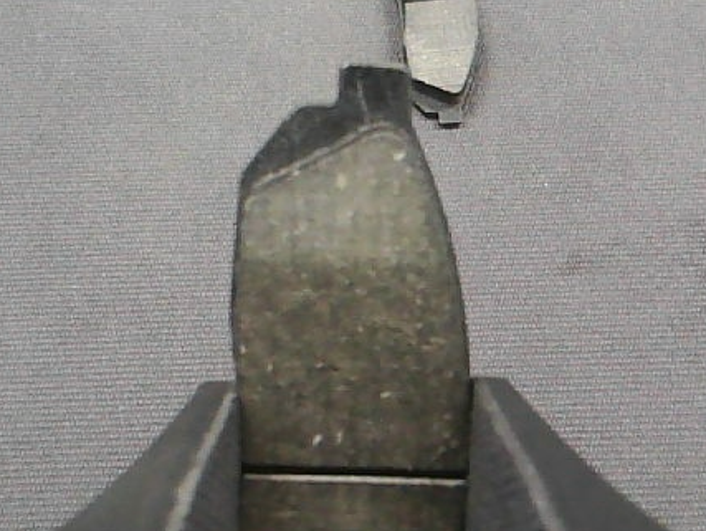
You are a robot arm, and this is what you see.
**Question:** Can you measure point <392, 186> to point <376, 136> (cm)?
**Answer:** 0.8 cm.

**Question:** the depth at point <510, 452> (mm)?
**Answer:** 98 mm.

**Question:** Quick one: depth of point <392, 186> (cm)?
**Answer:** 11.6 cm.

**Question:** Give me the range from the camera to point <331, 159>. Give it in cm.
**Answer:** 11.7 cm.

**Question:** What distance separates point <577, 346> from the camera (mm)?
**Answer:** 315 mm.

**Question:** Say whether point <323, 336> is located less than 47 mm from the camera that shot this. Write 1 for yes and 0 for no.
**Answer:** 0

